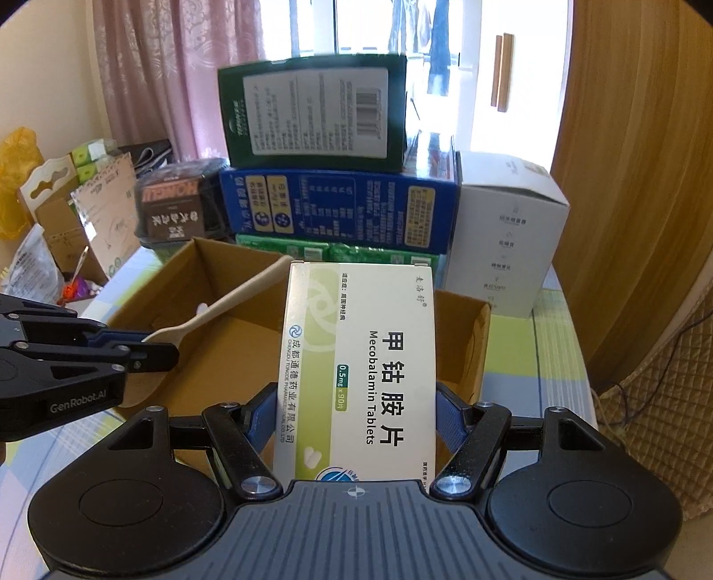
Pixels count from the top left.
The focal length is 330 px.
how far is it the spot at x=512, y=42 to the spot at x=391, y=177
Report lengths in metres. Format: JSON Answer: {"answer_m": 0.630}
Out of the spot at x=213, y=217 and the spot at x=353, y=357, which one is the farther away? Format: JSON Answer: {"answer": "spot at x=213, y=217"}
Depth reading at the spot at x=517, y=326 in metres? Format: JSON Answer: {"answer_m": 0.417}
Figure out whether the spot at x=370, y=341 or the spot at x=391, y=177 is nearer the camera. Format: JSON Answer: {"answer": "spot at x=370, y=341"}
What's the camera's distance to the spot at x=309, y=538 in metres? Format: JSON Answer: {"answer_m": 0.044}
